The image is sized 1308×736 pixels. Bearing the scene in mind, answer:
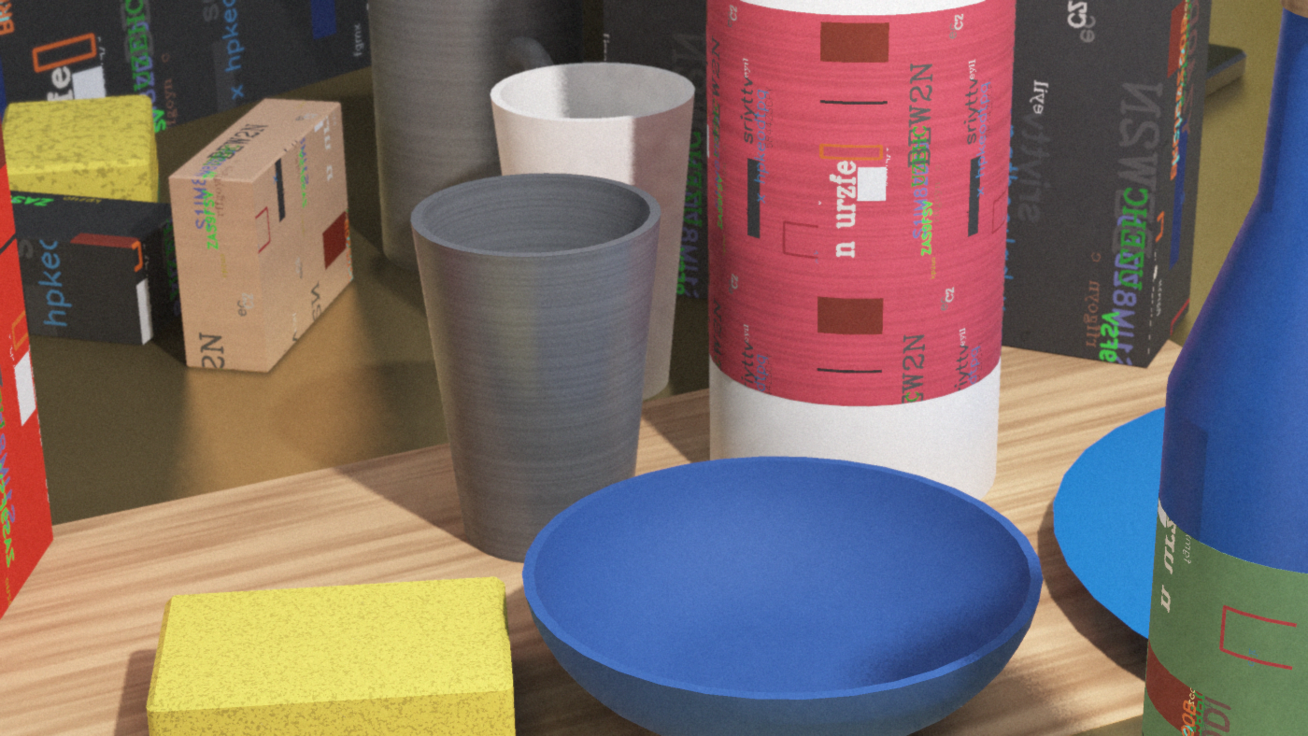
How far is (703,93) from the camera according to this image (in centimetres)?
86.4

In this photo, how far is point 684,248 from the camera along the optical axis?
0.890 meters

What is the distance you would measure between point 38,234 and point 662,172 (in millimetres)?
233

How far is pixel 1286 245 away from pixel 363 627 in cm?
27.4

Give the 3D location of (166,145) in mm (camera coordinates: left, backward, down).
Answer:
(212, -1076, -97)

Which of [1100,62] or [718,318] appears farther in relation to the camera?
[1100,62]

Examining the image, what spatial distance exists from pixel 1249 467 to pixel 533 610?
0.697 ft

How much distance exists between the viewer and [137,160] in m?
0.931

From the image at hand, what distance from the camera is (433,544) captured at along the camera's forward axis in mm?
720

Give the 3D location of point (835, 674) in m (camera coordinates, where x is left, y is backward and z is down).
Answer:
(-0.047, -0.639, 0.079)

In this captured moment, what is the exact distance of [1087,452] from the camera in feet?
2.411

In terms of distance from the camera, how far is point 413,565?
70.8 centimetres

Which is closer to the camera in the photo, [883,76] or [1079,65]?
[883,76]

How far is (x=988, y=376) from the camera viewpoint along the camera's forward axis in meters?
0.727

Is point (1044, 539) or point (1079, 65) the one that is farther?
point (1079, 65)

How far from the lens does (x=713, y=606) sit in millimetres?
670

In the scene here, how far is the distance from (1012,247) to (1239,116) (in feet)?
0.976

